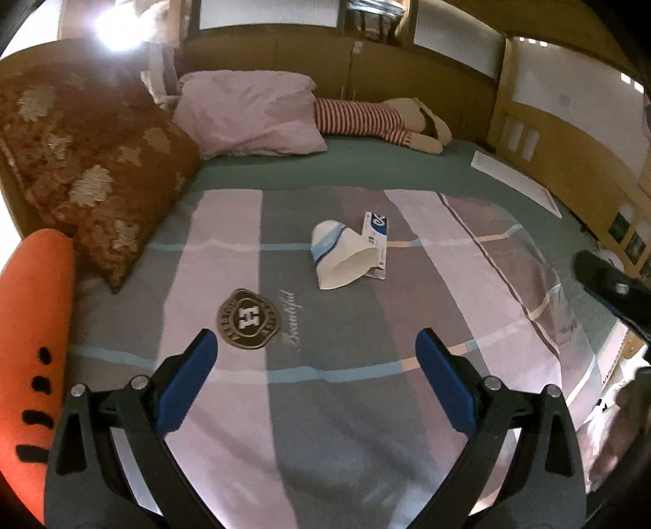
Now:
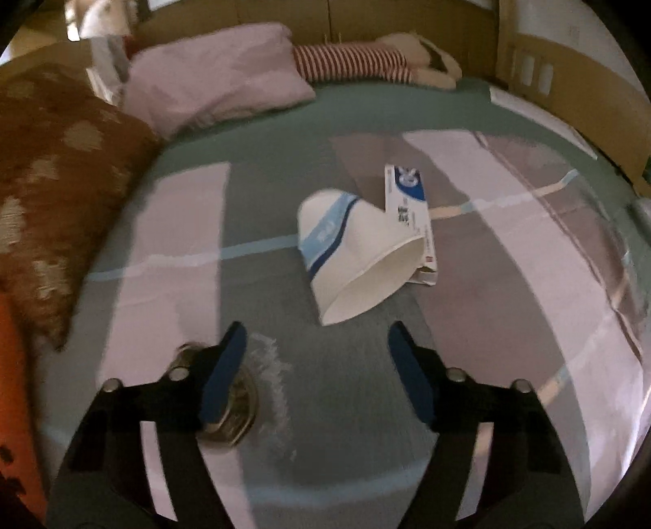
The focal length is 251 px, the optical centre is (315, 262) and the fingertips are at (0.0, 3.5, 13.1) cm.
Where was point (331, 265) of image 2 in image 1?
[330, 257]
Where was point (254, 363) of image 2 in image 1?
[281, 303]
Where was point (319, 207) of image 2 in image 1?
[324, 229]
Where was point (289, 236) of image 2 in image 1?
[305, 243]
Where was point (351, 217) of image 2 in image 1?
[342, 236]
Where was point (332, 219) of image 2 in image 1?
[331, 236]
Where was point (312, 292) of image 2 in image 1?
[316, 272]
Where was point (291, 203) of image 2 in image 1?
[307, 225]
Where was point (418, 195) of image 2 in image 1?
[383, 231]
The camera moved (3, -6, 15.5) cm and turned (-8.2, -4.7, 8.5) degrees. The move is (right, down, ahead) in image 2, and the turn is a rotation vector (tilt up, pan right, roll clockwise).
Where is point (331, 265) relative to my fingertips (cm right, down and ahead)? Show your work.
In image 1: (330, 257)
Lens distortion: small
Corrected for the turn = (330, 257) rotated by (8.2, 4.7, -8.5) degrees = (347, 217)
Parallax in y = 217 − 265 = -48 px
Pixels from centre = 217 − 262 = -45 px
Depth = (focal length × move down − pixels from centre × move ahead) ÷ parallax = (251 × (-6) − (-45) × 15.5) ÷ (-48) = (-1506 − (-697.5)) ÷ (-48) = -808.5 ÷ (-48) = 16.8 cm
Right of the camera = (x − centre x) × depth ÷ focal length = (331 − 315) × 16.8 ÷ 251 = 1.1 cm
Down from the camera = (y − centre y) × depth ÷ focal length = (265 − 262) × 16.8 ÷ 251 = 0.2 cm
From the fingertips = (right, down, depth) − fingertips = (1.1, 0.2, 16.8) − (0.0, 3.5, 13.1) = (1.1, -3.3, 3.7) cm
Would the fingertips close on that exact spot? no
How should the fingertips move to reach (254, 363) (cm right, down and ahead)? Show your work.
In image 1: (281, 303)
Lens distortion: too large to triangulate
Estimated depth ≈ 16.0 cm
Right of the camera ≈ -4.2 cm
Down from the camera ≈ 7.1 cm
From the fingertips = (right, down, depth) − fingertips = (-4.2, 7.1, 16.0) − (0.0, 3.5, 13.1) = (-4.2, 3.6, 2.9) cm
Would the fingertips close on that exact spot? no
